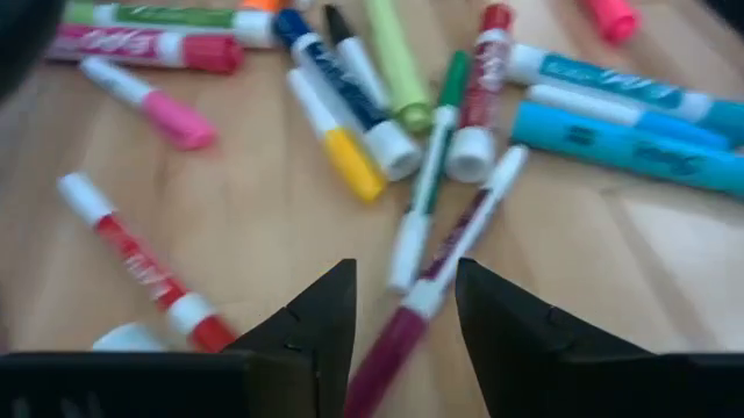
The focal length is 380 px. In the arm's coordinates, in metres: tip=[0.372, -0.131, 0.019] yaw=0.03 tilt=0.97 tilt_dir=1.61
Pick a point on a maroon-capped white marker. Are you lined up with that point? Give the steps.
Maroon-capped white marker: at (390, 341)
Where the gripper would land if it went straight down: (405, 304)
Error right in the image ~ -0.006 m
Error up in the image ~ -0.012 m
Image right, in the arm's axes = (cos(yaw), sin(yaw)) = (cos(0.03), sin(0.03)) = (1.000, 0.030)
Image up, in the arm's axes = (-sin(yaw), cos(yaw)) = (-0.030, 1.000)
Move = error right * image right + error up * image up = -0.006 * (1.000, 0.030) + (-0.012) * (-0.030, 1.000) = (-0.006, -0.012) m
Target = tip + move = (0.372, -0.131) + (-0.006, -0.012) = (0.366, -0.143) m
Length of the move = sqrt((-0.006)**2 + (-0.012)**2) = 0.013 m
Lined up (within 0.02 m)? 0.013 < 0.02, so yes
